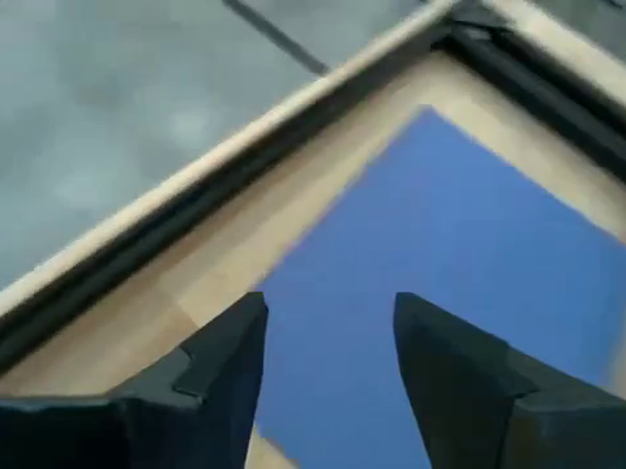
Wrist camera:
[request] Which one's further back, point x=219, y=154 or point x=391, y=421?
[reply] Point x=219, y=154.
[request] Which sits further from the lens, point x=128, y=38 or point x=393, y=153?
[reply] Point x=128, y=38.
[request] Is point x=472, y=413 less than 4.6 inches from the camera? Answer yes or no.
[reply] Yes.
